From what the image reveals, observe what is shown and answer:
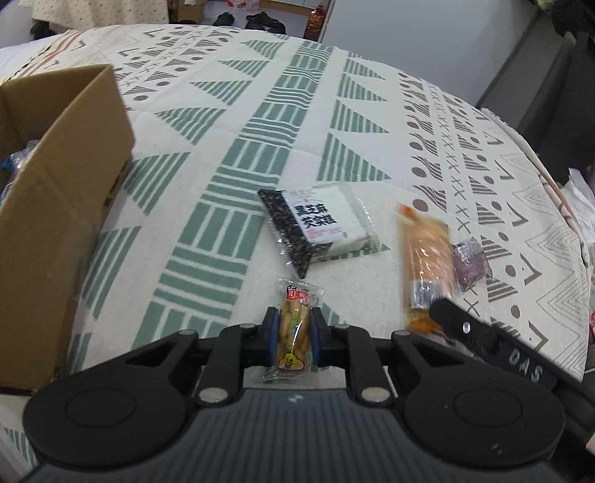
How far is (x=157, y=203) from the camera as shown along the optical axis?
187mm

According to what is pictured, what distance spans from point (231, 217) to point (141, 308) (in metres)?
0.090

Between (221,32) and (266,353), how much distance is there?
0.530 metres

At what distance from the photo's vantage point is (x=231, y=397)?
0.191 ft

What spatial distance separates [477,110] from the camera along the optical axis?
406 mm

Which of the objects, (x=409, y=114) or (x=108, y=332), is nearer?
(x=108, y=332)

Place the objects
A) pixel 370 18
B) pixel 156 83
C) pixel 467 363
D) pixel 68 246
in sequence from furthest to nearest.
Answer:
pixel 370 18 > pixel 156 83 > pixel 68 246 > pixel 467 363

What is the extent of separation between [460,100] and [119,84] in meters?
0.577

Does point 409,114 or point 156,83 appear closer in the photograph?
point 156,83

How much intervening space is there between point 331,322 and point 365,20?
1428mm

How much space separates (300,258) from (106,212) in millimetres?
146

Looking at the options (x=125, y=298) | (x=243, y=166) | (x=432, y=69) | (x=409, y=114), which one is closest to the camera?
(x=125, y=298)

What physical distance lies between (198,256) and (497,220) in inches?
12.33

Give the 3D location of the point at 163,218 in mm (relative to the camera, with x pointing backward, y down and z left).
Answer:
(-182, -21, 95)

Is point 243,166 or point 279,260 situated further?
point 243,166

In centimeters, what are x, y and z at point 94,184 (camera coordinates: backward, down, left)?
(-13.7, -3.9, 12.6)

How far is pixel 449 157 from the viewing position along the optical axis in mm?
299

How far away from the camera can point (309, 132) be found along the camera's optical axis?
26.1 cm

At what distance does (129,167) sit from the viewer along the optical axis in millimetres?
197

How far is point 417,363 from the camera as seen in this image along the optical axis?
71 millimetres

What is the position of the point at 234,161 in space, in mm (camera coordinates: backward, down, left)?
(-223, -73, 51)

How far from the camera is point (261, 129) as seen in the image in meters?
0.252

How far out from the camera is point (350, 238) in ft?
0.585
